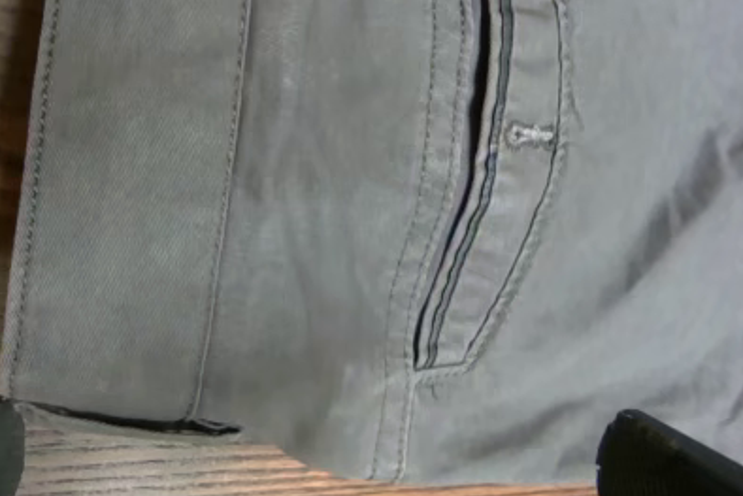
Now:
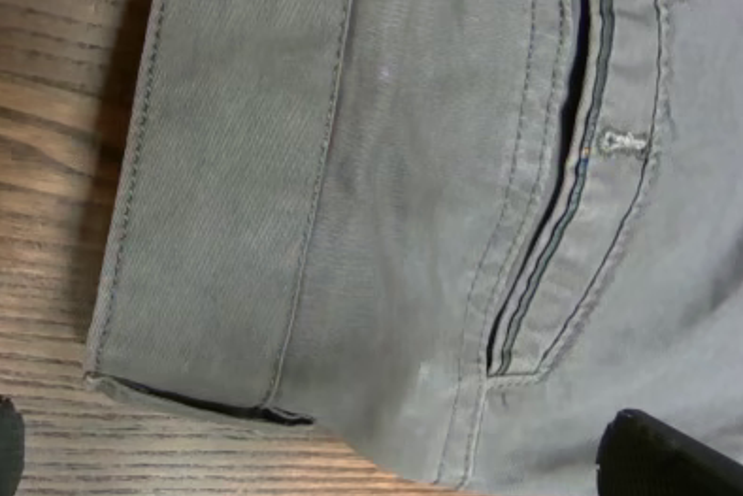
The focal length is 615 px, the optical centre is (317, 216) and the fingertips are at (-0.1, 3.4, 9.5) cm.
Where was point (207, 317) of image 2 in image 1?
[121, 335]
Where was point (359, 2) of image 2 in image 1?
[257, 12]
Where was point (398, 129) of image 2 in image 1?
[305, 135]
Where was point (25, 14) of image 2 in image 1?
out of view
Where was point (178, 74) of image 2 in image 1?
[74, 93]
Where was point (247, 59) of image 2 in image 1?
[145, 74]
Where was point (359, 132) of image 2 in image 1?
[264, 141]
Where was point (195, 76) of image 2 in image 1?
[92, 94]
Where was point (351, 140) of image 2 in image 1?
[257, 149]
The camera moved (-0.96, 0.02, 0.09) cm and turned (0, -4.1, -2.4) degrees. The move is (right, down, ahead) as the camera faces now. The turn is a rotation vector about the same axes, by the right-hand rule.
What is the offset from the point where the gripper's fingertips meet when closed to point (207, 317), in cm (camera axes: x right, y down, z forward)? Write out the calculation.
Match in image 1: (121, 335)
Lens distortion: small
Corrected for the turn = (121, 335) rotated by (0, 4.1, 2.4) degrees = (164, 325)
Shift in x = 164 - 207 = -43 px
Pixels from centre = 164 - 317 = -153 px
Depth = (focal length * move right - pixels from centre * move ahead) / shift = (615 * (-0.96) - (-153) * 0.09) / (-43) = (-590.4 - (-13.77)) / (-43) = -576.63 / (-43) = 13.4 cm
Right of the camera = (x - centre x) * depth / focal length = (207 - 317) * 13.4 / 615 = -2.4 cm
Down from the camera = (y - centre y) * depth / focal length = (317 - 216) * 13.4 / 615 = 2.2 cm
Offset = (right, down, depth) - fingertips = (-2.4, 2.2, 13.4) - (-0.1, 3.4, 9.5) = (-2.3, -1.2, 3.9) cm
Between the fingers? no
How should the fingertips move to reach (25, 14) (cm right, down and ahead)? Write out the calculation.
Match in image 1: out of view, so can't triangulate
Estimated depth ≈ 12.7 cm
Right of the camera = (x - centre x) * depth / focal length = (25 - 317) * 12.7 / 615 = -6.0 cm
Down from the camera = (y - centre y) * depth / focal length = (14 - 216) * 12.7 / 615 = -4.2 cm
Offset = (right, down, depth) - fingertips = (-6.0, -4.2, 12.7) - (-0.1, 3.4, 9.5) = (-5.9, -7.6, 3.2) cm
Between the fingers? no
